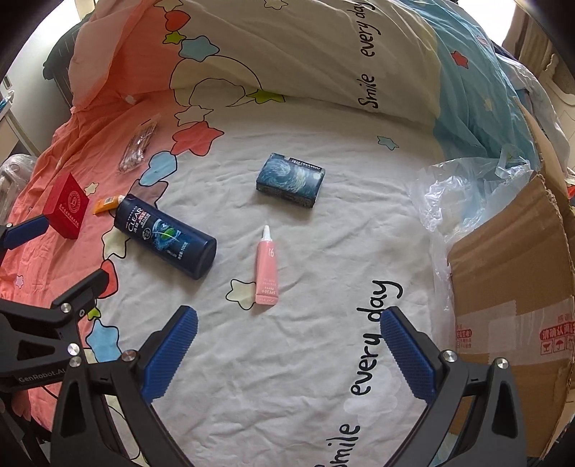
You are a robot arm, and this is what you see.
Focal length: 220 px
Question: Estimate, in the real 3D scene, the distance from the folded quilt @ (305, 58) to point (123, 262). Roughly is fine.
Answer: 36 centimetres

Question: Give an estimate of the distance between the orange tube @ (107, 203) and point (252, 391). Roughly is fine.
Answer: 28 centimetres

Question: Find the distance between the pink tube @ (267, 269) and the blue patterned pack @ (290, 179). Roughly is fine.
Answer: 9 centimetres

